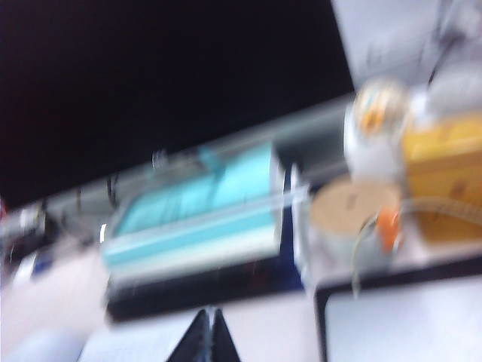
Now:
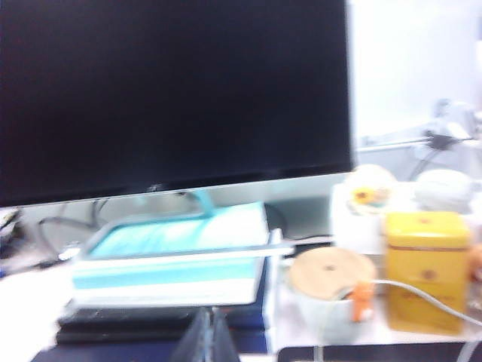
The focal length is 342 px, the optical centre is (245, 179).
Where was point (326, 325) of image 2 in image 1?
[357, 257]
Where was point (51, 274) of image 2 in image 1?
[88, 254]
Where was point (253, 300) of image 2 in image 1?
[280, 246]
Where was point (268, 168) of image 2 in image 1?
[268, 111]
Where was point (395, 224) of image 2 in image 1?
[414, 142]
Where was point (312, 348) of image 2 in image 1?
[347, 281]
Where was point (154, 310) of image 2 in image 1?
[187, 273]
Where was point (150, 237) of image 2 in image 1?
[168, 205]
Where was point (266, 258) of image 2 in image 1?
[287, 201]
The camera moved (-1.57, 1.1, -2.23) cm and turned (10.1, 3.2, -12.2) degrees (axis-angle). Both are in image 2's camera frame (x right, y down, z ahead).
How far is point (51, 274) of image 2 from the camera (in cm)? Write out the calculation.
In image 1: (88, 254)
Lens distortion: small
With the camera's turn undone = (88, 254) rotated by (-10.1, -3.2, 12.2) degrees = (36, 282)
Shift in x = 36 - 51 = -15 px
Pixels from centre = 36 - 245 = -209 px
Depth = (focal length * move right - pixels from centre * move ahead) / shift = (342 * (-1.57) - (-209) * (-2.23)) / (-15) = (-536.94 - 466.07) / (-15) = -1003.01 / (-15) = 66.9 cm
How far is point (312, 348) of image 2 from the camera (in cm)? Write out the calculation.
In image 1: (347, 281)
Lens distortion: small
With the camera's turn undone = (347, 281) rotated by (-10.1, -3.2, 12.2) degrees = (302, 368)
Shift in y = 368 - 348 = 20 px
Pixels from centre = 368 - 179 = 189 px
Depth = (focal length * move down - pixels from centre * move ahead) / shift = (342 * 1.1 - 189 * (-2.23)) / 20 = (376.2 - (-421.47)) / 20 = 797.67 / 20 = 39.9 cm
